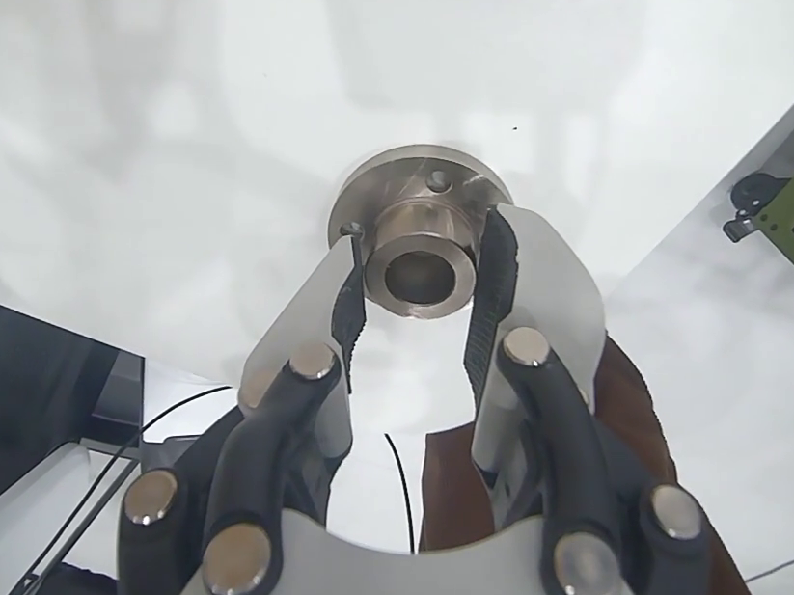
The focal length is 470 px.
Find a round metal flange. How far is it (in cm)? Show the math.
Position in the image: (416, 202)
Opposite edges: (379, 304), (447, 147)
Apparent size = √((447 − 379)² + (304 − 147)²) = 171 px
Physical size ≈ 4.6 cm
Depth = focal length × physical size / apparent size = 470 × 4.6 / 171 = 12.6 cm
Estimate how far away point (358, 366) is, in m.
0.181
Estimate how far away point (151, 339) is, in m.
0.183
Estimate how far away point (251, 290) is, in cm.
16.3
